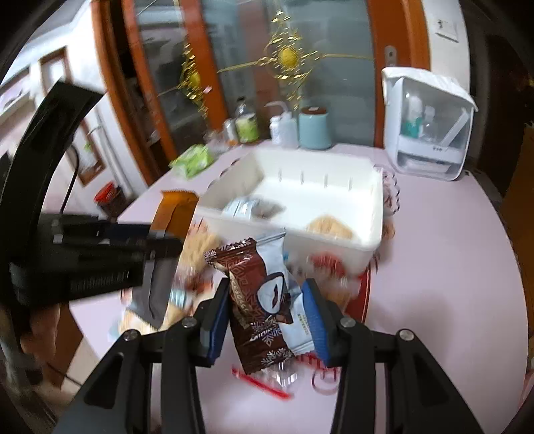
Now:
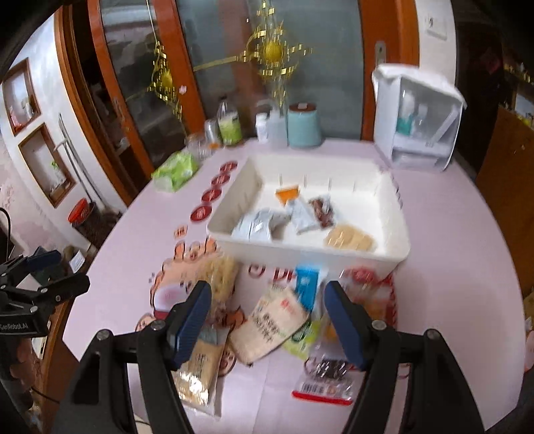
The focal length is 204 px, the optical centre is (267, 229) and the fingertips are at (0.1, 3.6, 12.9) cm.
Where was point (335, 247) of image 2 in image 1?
[310, 232]
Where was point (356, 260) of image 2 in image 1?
[322, 245]
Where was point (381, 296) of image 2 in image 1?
[346, 286]
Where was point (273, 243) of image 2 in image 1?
[252, 222]
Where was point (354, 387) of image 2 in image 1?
[297, 381]
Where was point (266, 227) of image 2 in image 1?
[249, 208]
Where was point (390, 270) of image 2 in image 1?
[364, 263]
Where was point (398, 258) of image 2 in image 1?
[368, 248]
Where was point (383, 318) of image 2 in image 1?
[345, 310]
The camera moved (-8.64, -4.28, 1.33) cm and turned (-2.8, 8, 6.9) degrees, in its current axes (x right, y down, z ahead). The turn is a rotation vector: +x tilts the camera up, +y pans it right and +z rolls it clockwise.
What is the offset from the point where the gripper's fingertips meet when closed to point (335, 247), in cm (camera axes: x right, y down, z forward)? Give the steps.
Match in image 1: (310, 232)
Lens distortion: small
Corrected for the turn = (310, 232) rotated by (2.8, -8, -6.9) degrees = (280, 219)
Disparity in x = 280 − 335 = -55 px
Pixels from centre = 280 − 267 = 13 px
Depth = (focal length × move right − pixels from centre × move ahead) ÷ disparity = (204 × (-8.64) − 13 × 1.33) ÷ (-55) = (-1762.56 − 17.29) ÷ (-55) = -1779.85 ÷ (-55) = 32.4 cm
Right of the camera ≈ 11.3 cm
Down from the camera ≈ 2.9 cm
Offset = (right, down, depth) − fingertips = (11.3, 2.9, 32.4) − (0.1, 3.6, 12.9) = (11.2, -0.7, 19.5) cm
Is that point where the fingertips would close? no
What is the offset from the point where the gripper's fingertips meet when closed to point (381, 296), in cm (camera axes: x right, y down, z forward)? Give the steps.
Match in image 1: (346, 286)
Lens distortion: too large to triangulate
Depth by eye ≈ 23.3 cm
Right of the camera ≈ 15.4 cm
Down from the camera ≈ 9.0 cm
Offset = (right, down, depth) − fingertips = (15.4, 9.0, 23.3) − (0.1, 3.6, 12.9) = (15.3, 5.4, 10.4) cm
Is that point where the fingertips would close? no
